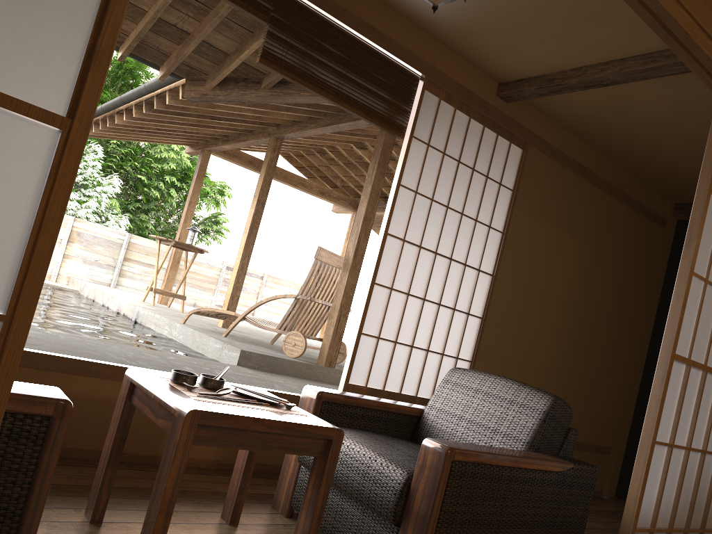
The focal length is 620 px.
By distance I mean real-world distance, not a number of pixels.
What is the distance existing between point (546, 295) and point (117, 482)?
3073 mm

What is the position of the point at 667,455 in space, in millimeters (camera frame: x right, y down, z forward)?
(1076, 610, 2132)

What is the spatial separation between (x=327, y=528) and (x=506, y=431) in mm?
813

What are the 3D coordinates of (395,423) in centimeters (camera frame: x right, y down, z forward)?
(18, 65, 281)

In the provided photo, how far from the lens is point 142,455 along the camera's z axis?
2.72 meters

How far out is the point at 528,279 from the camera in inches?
165

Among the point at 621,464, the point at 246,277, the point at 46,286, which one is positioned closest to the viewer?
the point at 621,464

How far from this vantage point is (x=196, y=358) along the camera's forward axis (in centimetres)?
385

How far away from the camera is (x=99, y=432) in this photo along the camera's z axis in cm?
260

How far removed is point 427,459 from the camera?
1.99 metres

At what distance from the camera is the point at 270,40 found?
297 cm

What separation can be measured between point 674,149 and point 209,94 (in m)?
3.20

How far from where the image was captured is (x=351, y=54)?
3.24 meters

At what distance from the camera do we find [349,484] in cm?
219

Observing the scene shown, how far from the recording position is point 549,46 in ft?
10.6

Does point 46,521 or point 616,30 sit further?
point 616,30

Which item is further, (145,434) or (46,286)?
(46,286)

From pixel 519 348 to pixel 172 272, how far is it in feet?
15.2

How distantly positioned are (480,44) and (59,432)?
298 cm

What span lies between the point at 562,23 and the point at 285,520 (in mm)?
2613

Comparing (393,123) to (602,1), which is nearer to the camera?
(602,1)

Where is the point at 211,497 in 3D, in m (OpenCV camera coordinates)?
(-0.59, 0.89, 2.51)

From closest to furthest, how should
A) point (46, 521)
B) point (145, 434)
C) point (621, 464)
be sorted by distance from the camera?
point (46, 521) < point (145, 434) < point (621, 464)
